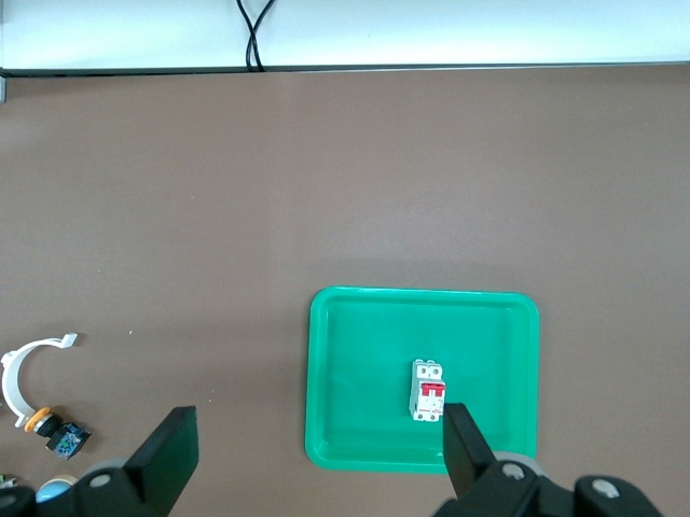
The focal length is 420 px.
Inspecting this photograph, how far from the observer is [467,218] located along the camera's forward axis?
24.99 inches

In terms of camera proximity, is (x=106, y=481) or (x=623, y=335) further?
(x=623, y=335)

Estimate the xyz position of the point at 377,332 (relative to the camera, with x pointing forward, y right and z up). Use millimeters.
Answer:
(629, 46, -109)

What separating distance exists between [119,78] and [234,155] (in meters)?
0.220

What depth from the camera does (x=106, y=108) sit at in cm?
64.1

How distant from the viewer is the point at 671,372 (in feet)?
2.052

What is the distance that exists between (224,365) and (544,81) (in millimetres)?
657

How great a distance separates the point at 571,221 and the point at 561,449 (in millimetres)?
346

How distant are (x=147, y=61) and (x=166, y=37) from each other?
49mm

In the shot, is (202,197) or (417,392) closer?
(417,392)

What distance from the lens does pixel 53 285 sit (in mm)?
631

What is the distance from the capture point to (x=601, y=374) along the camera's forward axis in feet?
2.052

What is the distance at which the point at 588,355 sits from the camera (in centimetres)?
62.7

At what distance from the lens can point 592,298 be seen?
63.0 centimetres

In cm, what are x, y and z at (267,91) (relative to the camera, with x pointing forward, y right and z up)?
(64.1, -12.3, 26.2)

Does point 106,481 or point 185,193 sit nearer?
point 106,481

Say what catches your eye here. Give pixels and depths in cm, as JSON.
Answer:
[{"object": "green tray", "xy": [313, 451], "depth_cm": 60.3}]

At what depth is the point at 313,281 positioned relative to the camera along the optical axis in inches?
24.87
